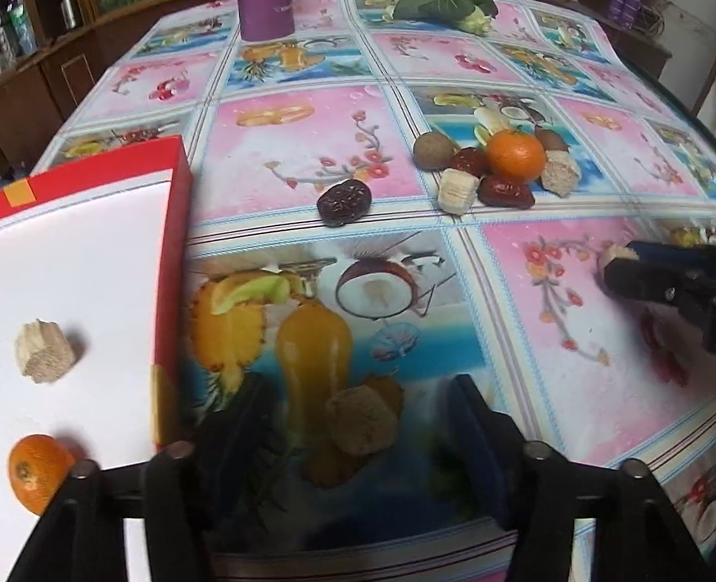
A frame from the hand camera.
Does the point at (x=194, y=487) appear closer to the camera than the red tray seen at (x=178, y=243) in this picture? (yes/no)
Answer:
Yes.
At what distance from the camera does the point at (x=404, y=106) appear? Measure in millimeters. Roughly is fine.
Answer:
Roughly 229 millimetres.
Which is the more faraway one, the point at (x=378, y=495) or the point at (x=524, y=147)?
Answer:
That would be the point at (x=524, y=147).
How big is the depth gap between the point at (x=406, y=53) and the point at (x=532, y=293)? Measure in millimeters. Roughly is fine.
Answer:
It's 142 millimetres farther away.
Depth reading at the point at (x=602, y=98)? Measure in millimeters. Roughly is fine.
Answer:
Somewhere near 284 millimetres.
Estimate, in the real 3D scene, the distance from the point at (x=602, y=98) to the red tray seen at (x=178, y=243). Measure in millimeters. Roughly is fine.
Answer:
Just about 422 millimetres.
